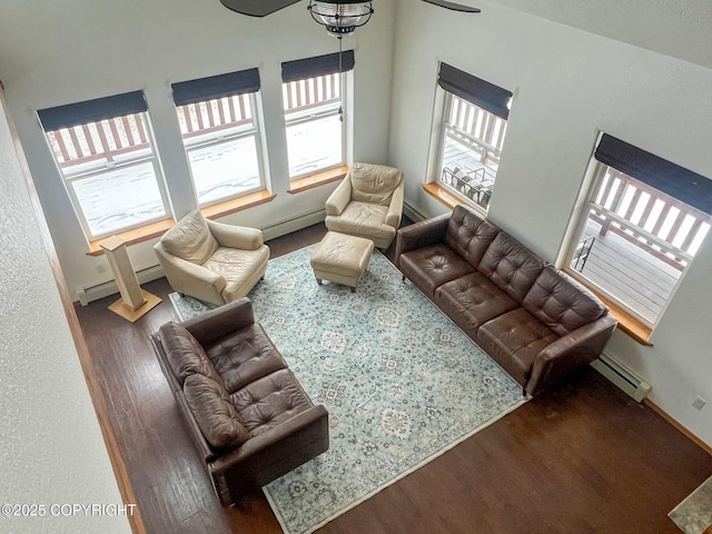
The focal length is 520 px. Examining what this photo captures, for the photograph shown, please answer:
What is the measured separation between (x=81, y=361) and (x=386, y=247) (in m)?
4.26

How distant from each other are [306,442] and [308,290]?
6.94 ft

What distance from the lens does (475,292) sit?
16.9ft

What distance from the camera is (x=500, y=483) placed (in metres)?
4.02

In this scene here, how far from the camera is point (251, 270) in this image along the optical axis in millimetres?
5363

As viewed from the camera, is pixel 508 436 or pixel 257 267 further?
pixel 257 267

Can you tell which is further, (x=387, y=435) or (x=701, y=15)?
(x=387, y=435)

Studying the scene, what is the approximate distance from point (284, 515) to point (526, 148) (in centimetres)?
376

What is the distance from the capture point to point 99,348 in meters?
4.99

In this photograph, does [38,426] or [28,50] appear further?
[28,50]

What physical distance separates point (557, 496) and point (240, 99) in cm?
474

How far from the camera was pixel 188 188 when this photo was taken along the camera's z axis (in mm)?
5535

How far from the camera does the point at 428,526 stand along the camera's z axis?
3758 millimetres

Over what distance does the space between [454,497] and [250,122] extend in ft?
13.8

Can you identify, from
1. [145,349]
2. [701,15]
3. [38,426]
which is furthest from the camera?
[145,349]

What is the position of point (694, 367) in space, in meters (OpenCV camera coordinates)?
(2.70, 0.80, 4.12)

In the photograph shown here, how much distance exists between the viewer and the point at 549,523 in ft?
12.4

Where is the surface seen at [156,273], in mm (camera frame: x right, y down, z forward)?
(-2220, 68, 5750)

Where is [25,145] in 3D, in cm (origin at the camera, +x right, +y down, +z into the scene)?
(-283, -104, 442)

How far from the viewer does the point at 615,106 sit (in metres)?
3.93

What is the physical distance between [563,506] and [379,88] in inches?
185

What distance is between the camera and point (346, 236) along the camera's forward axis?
5.78 metres

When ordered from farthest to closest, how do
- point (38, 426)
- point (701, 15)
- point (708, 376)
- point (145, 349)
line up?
point (145, 349) → point (708, 376) → point (701, 15) → point (38, 426)
